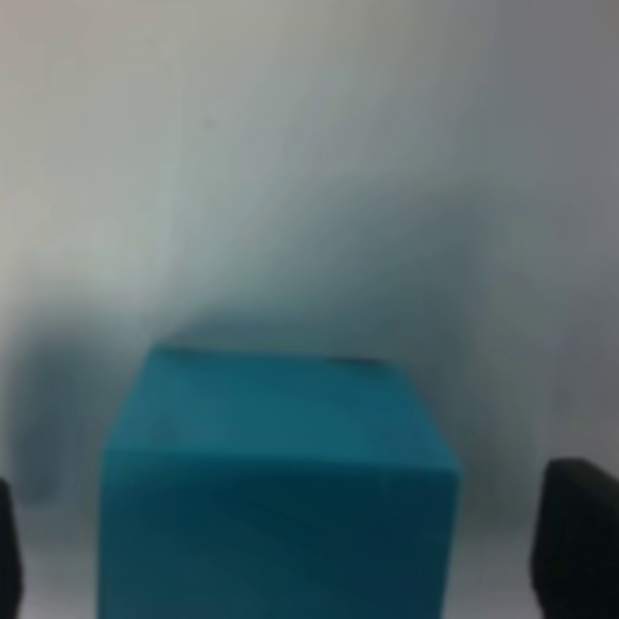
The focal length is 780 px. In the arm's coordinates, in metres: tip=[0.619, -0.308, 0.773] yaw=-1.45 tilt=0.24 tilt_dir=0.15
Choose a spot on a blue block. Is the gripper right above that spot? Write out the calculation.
Blue block: pixel (279, 486)
Where the gripper would land: (258, 506)
Offset right in the image: about 0.001 m
Offset up in the image: about 0.014 m
Image right, in the arm's axes = (cos(yaw), sin(yaw)) = (cos(-1.45), sin(-1.45)) = (0.121, -0.993)
Image up, in the arm's axes = (-sin(yaw), cos(yaw)) = (0.993, 0.121)
Move = offset right * image right + offset up * image up = 0.001 * (0.121, -0.993) + 0.014 * (0.993, 0.121) = (0.014, 0.001) m
Target = tip + move = (0.619, -0.308) + (0.014, 0.001) = (0.633, -0.307) m
Length of the move = sqrt(0.014^2 + 0.001^2) = 0.014 m
Lined up (within 0.02 m)? 0.014 < 0.02, so yes
